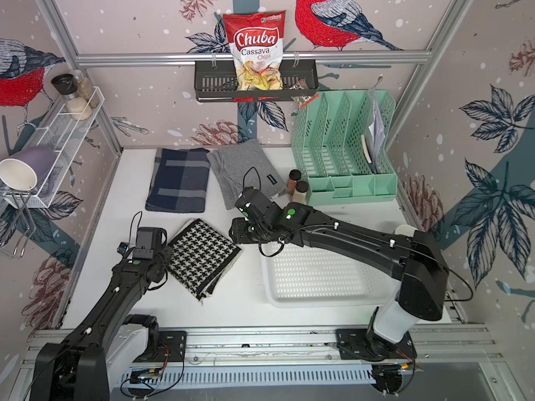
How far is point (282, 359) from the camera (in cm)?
73.7
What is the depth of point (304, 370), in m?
0.72
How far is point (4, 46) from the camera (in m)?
0.69
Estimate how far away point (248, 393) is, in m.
0.69
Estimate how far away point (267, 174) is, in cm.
108.2
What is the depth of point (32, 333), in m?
0.77
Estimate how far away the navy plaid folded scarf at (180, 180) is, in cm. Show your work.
Opposite edges: (151, 177), (208, 182)
Physical size ≈ 22.8 cm
Size in the image = √((208 − 151)² + (182 − 177)²) = 57 px
Focal length ≈ 280 px
Depth = focal length × physical size ÷ size in the image = 280 × 22.8 ÷ 57 = 112.0 cm
